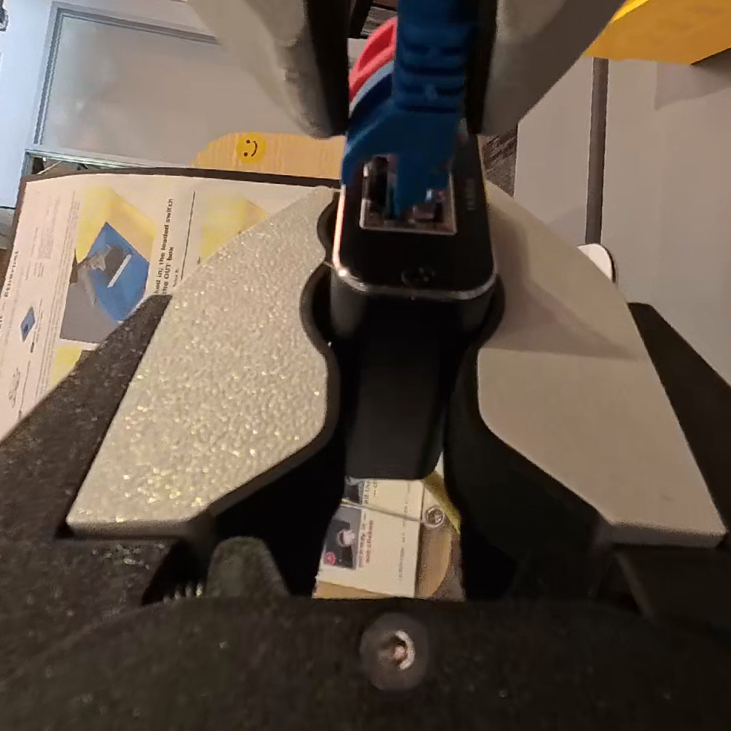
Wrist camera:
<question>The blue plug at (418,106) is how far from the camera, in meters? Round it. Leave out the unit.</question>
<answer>0.07</answer>
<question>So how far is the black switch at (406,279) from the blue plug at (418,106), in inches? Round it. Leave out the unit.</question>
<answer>1</answer>
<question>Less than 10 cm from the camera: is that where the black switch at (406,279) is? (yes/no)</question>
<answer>Yes.</answer>
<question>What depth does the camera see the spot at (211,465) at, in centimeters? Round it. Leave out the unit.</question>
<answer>7</answer>
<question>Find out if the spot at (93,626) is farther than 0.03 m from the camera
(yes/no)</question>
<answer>Yes.</answer>
